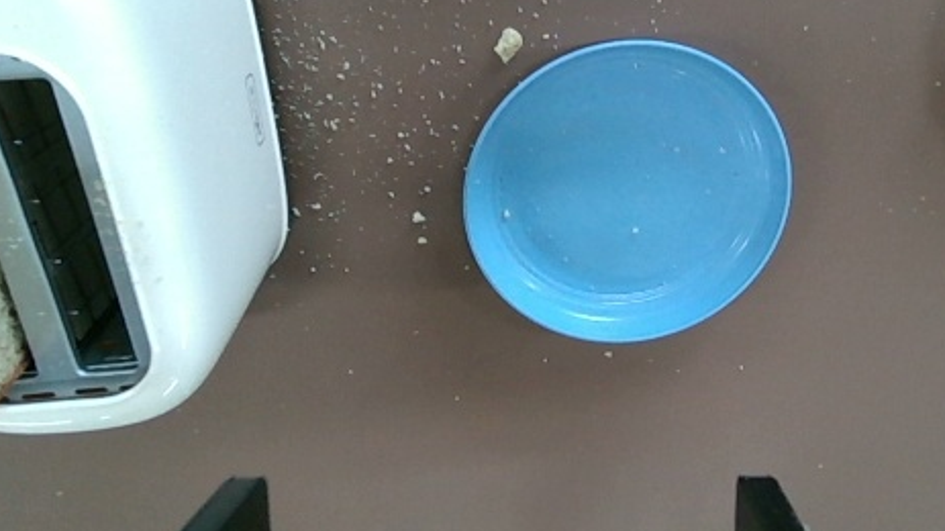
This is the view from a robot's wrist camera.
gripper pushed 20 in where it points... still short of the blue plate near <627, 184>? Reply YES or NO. NO
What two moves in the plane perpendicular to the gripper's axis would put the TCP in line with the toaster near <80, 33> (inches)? left by 6.2 in and up by 4.3 in
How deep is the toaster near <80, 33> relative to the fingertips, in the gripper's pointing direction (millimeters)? 122 mm
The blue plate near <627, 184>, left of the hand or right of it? right
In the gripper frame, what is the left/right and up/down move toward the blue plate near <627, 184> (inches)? right by 2.1 in and up by 1.6 in
